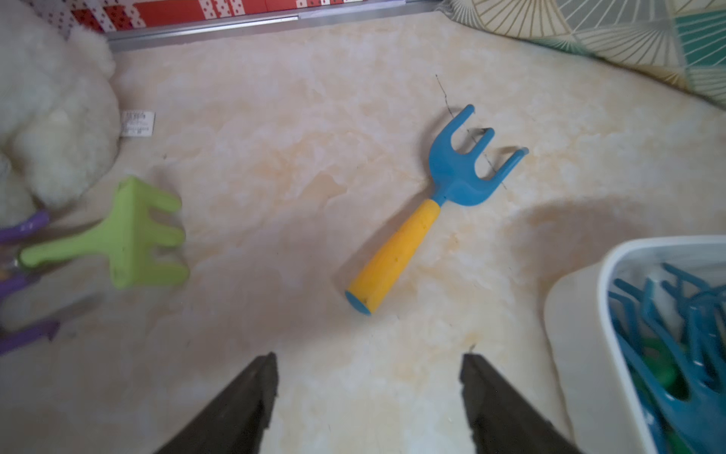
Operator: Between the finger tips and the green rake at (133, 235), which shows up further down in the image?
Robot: the finger tips
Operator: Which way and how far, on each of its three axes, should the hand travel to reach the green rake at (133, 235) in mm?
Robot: 157 millimetres to the left, then 5 millimetres up, then 87 millimetres forward
